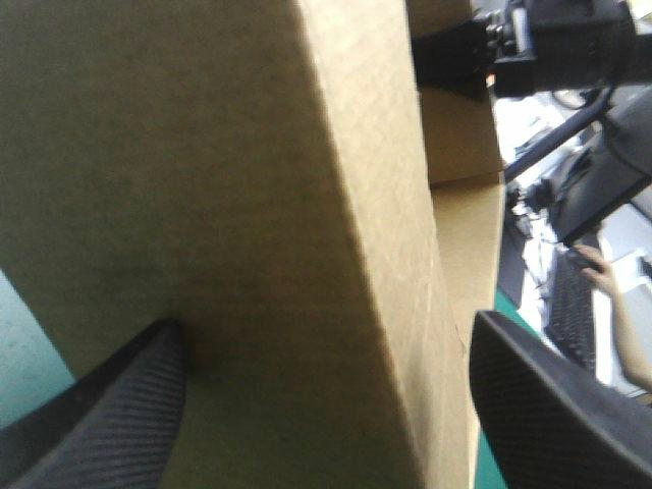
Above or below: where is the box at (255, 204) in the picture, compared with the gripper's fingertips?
The box at (255, 204) appears above the gripper's fingertips in the picture.

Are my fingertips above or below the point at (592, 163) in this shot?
The fingertips appear below the point at (592, 163) in the shot.

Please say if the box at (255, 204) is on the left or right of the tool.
Left for the box at (255, 204).

